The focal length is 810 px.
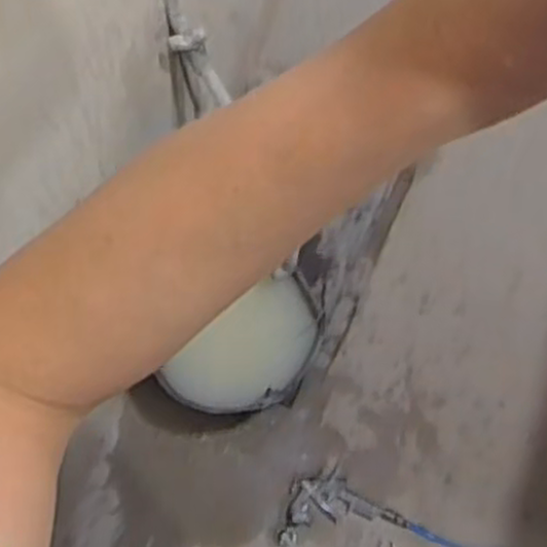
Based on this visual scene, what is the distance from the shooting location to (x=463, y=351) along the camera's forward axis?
1.70 metres

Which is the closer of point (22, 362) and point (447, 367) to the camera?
point (22, 362)

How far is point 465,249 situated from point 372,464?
0.49 metres

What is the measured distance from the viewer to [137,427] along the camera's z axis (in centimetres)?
163.3

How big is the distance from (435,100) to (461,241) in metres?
1.50

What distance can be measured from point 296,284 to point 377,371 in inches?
13.03

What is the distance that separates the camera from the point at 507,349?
1.72 metres

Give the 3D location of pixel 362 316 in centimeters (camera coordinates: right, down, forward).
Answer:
(18.6, 8.9, 168.8)

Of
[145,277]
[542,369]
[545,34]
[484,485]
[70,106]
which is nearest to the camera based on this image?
[545,34]

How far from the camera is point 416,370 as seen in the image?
1.65 metres

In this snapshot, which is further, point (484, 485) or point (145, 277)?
point (484, 485)

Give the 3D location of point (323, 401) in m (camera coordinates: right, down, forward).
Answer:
(0.100, 0.258, 1.623)

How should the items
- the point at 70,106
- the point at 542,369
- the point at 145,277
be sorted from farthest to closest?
the point at 542,369, the point at 70,106, the point at 145,277

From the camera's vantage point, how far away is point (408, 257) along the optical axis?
1685 millimetres

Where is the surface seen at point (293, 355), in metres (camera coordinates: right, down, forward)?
(0.035, 0.143, 1.410)

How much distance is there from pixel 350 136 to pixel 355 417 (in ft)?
4.61

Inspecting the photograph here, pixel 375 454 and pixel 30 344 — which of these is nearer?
pixel 30 344

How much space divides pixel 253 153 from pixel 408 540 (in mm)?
1384

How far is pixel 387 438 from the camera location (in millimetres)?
1603

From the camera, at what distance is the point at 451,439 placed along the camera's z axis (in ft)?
5.19

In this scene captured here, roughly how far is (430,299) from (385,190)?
25.2 cm

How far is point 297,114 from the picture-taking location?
0.27 metres

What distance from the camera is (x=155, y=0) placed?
1.24 meters
